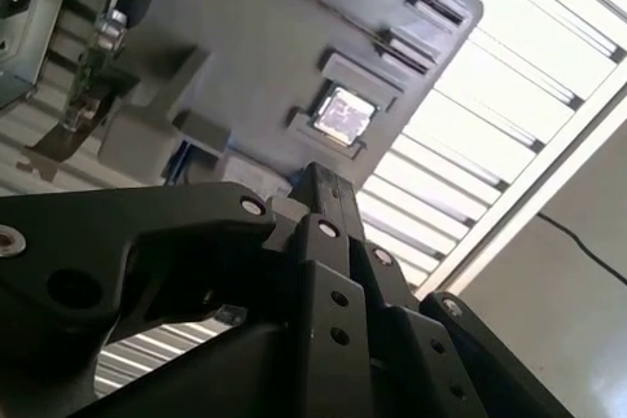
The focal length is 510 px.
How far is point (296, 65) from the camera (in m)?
0.34
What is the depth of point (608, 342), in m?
1.45
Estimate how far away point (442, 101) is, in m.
0.36
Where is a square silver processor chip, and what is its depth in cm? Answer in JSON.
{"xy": [342, 118], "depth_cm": 34.9}
